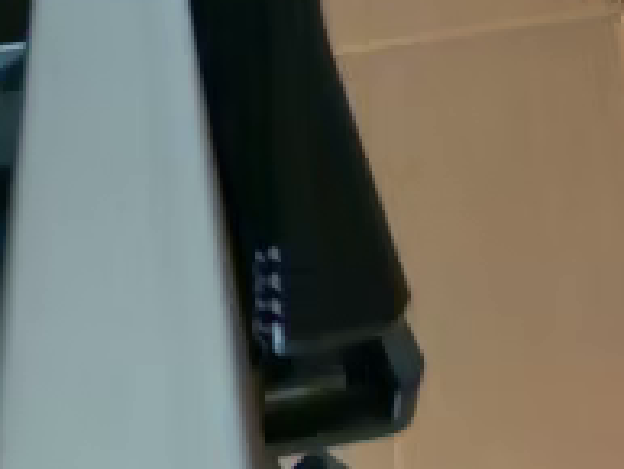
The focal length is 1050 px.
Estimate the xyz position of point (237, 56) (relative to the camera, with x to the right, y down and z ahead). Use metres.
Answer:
(-0.009, -0.021, 0.124)

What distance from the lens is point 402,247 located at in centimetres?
86.7

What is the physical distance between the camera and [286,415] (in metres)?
0.15

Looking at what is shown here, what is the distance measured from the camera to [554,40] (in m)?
0.85

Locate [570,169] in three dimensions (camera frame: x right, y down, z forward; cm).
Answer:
(19.2, -5.2, 85.7)

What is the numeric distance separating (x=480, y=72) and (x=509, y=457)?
0.976ft

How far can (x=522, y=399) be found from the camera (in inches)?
34.27

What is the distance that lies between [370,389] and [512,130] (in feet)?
2.37

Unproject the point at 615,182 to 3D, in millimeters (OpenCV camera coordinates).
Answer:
(224, -42, 855)

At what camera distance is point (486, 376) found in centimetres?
87.0

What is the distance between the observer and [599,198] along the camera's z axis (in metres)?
0.86

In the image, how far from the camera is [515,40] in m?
0.85

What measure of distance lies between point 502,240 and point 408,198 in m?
0.08

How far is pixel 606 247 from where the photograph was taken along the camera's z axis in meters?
0.86

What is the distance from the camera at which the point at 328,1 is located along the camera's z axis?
0.86 metres
